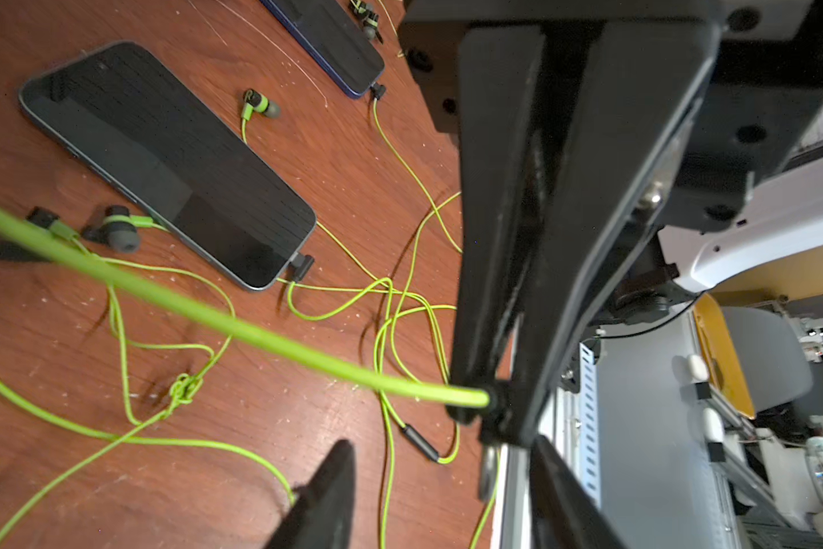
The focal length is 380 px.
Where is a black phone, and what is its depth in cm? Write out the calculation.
Position in the image: (119, 111)
Endpoints: (133, 202), (209, 109)
Size in pixels = √((209 - 133)² + (202 - 109)²) = 120 px
Physical size ≈ 7.1 cm
Distance = focal length × physical size / size in pixels = 380 × 7.1 / 120 = 22.5 cm
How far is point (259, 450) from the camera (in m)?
0.21
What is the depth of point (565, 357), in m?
0.07
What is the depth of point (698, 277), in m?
0.36
